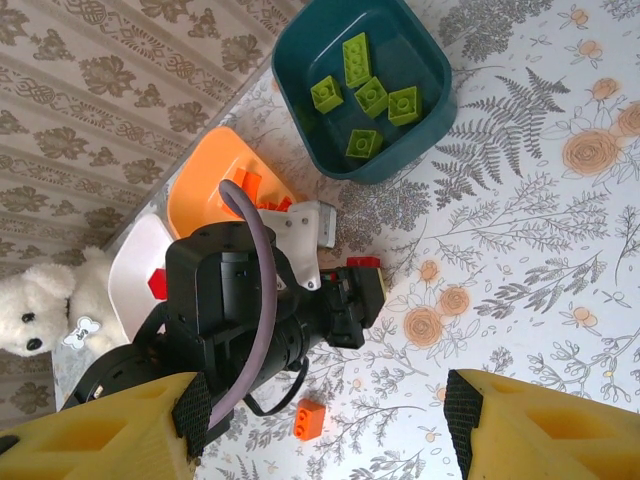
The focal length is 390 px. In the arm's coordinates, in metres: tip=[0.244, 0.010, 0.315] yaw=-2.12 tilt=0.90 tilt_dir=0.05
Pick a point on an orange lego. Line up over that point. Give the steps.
Orange lego: at (310, 417)
Going straight down, the gripper lands at: (531, 352)
Error right in the image ≈ -0.216 m
Error up in the image ≈ -0.064 m
Image right, in the arm's axes = (cos(yaw), sin(yaw)) = (cos(-2.12), sin(-2.12)) = (-0.522, -0.853)
Image up, in the arm's axes = (-sin(yaw), cos(yaw)) = (0.853, -0.522)
Move = error right · image right + error up · image up = -0.216 · (-0.522, -0.853) + (-0.064) · (0.853, -0.522) = (0.058, 0.218) m
Target = tip + move = (0.244, 0.010) + (0.058, 0.218) = (0.302, 0.228) m
Distance to move = √(0.058² + 0.218²) = 0.226 m
Lined up to begin with (within 0.02 m)? 0.226 ≥ 0.02, so no
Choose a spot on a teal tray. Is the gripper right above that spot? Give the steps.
Teal tray: at (407, 59)
Going straight down, the gripper lands at: (531, 352)
Error right in the image ≈ -0.082 m
Error up in the image ≈ 0.329 m
Image right, in the arm's axes = (cos(yaw), sin(yaw)) = (cos(-2.12), sin(-2.12)) = (-0.522, -0.853)
Image up, in the arm's axes = (-sin(yaw), cos(yaw)) = (0.853, -0.522)
Move = error right · image right + error up · image up = -0.082 · (-0.522, -0.853) + 0.329 · (0.853, -0.522) = (0.323, -0.102) m
Target = tip + move = (0.244, 0.010) + (0.323, -0.102) = (0.567, -0.092) m
Distance to move = √(0.323² + (-0.102)²) = 0.339 m
Lined up (within 0.02 m)? 0.339 ≥ 0.02, so no
